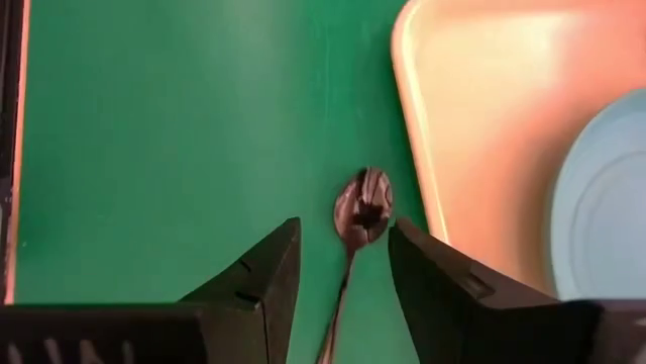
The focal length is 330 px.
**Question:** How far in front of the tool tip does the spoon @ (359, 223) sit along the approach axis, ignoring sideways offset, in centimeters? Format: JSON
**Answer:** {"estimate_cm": 10}

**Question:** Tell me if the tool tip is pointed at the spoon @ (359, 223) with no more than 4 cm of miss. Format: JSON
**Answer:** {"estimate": false}

